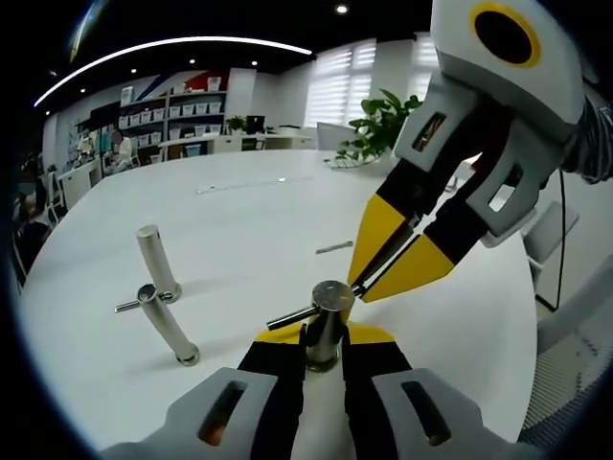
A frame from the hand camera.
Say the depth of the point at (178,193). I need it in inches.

~13.9 in

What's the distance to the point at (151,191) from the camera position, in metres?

~0.357 m

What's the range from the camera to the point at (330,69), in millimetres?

~2979 mm

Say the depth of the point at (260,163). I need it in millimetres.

~670 mm

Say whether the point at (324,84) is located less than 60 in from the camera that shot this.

no

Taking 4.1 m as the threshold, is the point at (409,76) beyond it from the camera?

no

